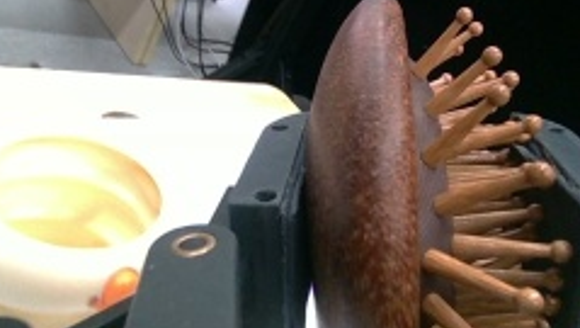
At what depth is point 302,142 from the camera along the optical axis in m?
0.112

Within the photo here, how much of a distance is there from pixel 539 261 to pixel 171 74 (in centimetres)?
179.7

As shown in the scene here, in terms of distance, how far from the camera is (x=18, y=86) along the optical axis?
0.474 m

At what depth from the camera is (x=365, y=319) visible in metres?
0.074

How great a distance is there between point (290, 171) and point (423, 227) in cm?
2.5

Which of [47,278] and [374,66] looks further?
[47,278]

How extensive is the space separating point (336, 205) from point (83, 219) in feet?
0.780

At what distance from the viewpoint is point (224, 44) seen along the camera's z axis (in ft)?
6.844

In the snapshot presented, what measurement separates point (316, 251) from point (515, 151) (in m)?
0.051

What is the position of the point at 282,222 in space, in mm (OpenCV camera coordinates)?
(-1, 9, 83)

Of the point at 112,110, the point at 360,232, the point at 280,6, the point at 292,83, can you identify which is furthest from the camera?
the point at 292,83

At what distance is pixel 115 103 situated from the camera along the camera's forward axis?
0.512 metres

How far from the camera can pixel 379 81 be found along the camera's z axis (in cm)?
8.4

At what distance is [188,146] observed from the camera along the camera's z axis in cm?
49.0

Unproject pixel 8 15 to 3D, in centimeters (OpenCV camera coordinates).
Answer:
(-82.7, -44.3, 165.2)

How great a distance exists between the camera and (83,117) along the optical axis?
1.531 ft

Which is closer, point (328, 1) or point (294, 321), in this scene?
point (294, 321)

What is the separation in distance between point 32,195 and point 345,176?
0.239 m

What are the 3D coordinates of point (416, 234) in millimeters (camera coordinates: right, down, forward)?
(18, 10, 75)

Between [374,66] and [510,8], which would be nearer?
[374,66]

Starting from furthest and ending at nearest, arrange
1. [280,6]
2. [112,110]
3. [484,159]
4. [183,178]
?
1. [280,6]
2. [112,110]
3. [183,178]
4. [484,159]

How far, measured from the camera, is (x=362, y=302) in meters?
0.074

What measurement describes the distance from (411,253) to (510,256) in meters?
0.024
